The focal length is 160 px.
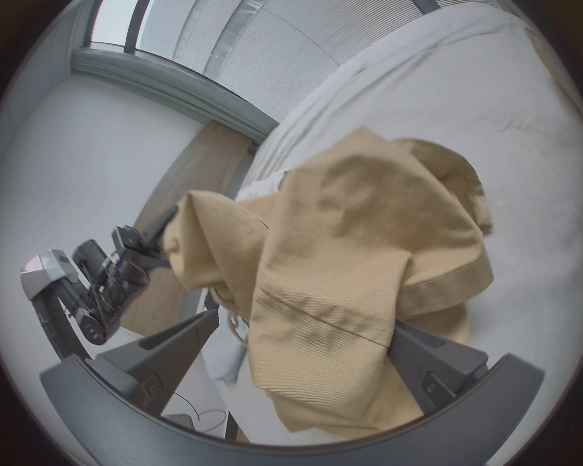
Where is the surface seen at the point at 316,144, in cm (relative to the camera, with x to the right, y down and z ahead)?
(6.5, -22.7, 36.7)

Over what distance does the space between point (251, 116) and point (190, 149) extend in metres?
0.505

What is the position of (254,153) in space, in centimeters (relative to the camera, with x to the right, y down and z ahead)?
(-31.0, -68.7, 125.2)

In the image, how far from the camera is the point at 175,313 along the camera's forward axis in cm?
62.0

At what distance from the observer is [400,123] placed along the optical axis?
0.172 meters

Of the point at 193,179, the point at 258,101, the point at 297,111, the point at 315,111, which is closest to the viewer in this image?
the point at 315,111

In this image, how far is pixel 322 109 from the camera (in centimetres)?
44.4

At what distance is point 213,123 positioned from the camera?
101.7 centimetres

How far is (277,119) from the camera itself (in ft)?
3.577

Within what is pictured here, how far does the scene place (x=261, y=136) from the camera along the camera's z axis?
114.3cm

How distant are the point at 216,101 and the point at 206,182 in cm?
63.1

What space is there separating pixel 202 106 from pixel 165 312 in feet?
4.503

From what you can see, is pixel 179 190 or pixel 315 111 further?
pixel 179 190

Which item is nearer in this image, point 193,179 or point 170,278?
point 170,278

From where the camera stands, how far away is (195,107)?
897 mm

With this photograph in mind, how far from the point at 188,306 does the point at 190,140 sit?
1.139 m

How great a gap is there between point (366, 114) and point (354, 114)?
4.4 centimetres

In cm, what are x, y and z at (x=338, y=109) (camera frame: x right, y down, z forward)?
(12.8, -33.6, 34.7)

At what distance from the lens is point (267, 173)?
2.005ft

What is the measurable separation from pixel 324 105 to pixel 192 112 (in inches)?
46.16

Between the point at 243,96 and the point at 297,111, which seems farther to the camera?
the point at 243,96

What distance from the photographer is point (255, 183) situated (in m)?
0.519

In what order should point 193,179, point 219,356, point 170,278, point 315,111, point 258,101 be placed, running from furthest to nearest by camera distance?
point 258,101, point 193,179, point 170,278, point 315,111, point 219,356
